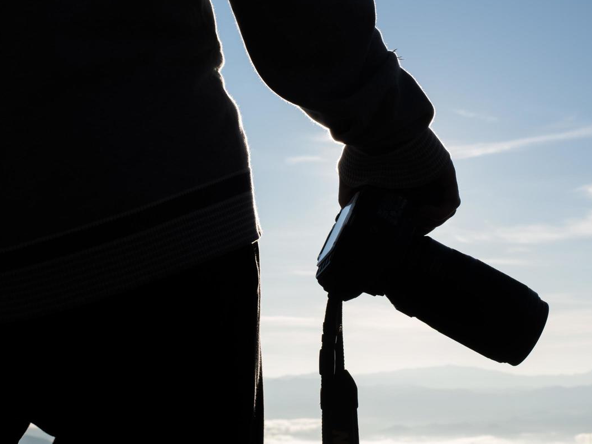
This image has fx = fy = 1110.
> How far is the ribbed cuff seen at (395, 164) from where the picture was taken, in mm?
943 mm.
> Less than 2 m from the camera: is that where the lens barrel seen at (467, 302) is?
Yes.
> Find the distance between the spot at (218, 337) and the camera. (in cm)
77.3 cm.
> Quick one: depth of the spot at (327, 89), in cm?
86.7 cm.
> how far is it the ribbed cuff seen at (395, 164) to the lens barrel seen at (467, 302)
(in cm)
14.5 cm.
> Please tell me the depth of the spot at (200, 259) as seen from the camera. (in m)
0.768 m.
